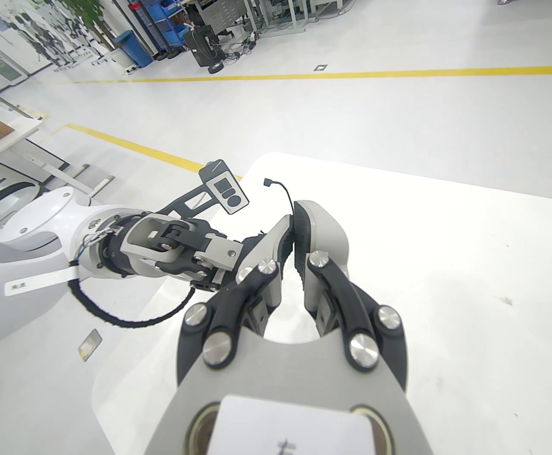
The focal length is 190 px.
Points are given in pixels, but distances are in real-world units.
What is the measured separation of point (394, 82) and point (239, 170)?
5.043 ft

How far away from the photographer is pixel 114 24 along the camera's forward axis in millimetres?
3703

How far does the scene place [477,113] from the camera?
124.7cm

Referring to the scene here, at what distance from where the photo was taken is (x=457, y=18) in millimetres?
1916

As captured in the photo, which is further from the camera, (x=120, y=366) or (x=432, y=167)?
(x=432, y=167)

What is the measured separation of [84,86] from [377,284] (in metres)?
6.840

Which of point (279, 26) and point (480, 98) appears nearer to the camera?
point (480, 98)

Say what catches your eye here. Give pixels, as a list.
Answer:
- looped black braided cable (129, 325)
- thin black zip tie (268, 182)

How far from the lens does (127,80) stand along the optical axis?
3.849 m

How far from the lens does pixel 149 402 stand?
293mm

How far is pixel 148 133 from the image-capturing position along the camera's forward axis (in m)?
2.401

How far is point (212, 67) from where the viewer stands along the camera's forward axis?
9.637 feet

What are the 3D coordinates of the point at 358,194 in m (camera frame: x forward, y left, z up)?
(0.397, -0.135, 0.037)

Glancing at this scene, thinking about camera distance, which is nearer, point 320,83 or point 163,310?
point 163,310

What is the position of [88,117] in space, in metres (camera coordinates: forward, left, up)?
(3.269, 3.487, 1.618)

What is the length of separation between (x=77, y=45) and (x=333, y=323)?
740.6 cm

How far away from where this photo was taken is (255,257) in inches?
3.66

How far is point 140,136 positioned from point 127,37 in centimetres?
302.9
